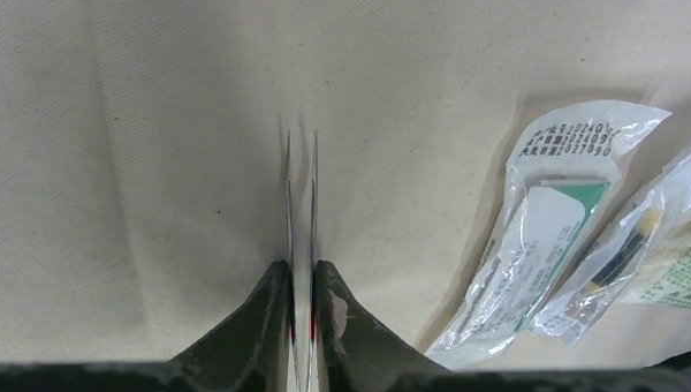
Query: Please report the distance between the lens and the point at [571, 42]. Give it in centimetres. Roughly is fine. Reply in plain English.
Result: The range from the camera to the point at [571, 42] is 14 centimetres.
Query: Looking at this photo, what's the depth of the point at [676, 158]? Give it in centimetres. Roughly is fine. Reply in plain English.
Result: In this image, the depth of the point at [676, 158] is roughly 18 centimetres.
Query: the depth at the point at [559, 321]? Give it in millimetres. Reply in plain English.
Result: From where the picture was taken, the point at [559, 321] is about 222 millimetres away.
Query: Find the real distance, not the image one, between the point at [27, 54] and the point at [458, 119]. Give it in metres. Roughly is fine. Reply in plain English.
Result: The point at [27, 54] and the point at [458, 119] sit about 0.10 metres from each other.
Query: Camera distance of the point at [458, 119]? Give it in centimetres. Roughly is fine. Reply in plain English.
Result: The point at [458, 119] appears at a camera distance of 14 centimetres.
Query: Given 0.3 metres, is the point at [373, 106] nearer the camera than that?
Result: yep
